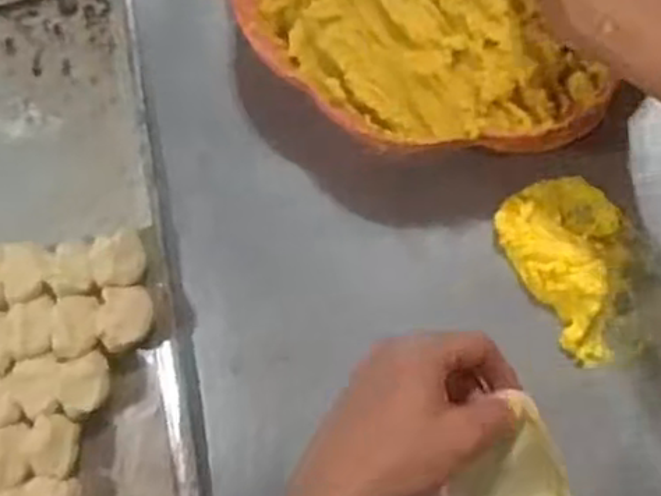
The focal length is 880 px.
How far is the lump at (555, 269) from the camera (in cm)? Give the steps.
Edges: (509, 196), (612, 357)
Actual size ≈ 12.5 cm
Apparent size = √((612 - 509)² + (357 - 196)²) = 191 px
Depth = focal length × actual size / apparent size = 880 × 12.5 / 191 = 57.6 cm
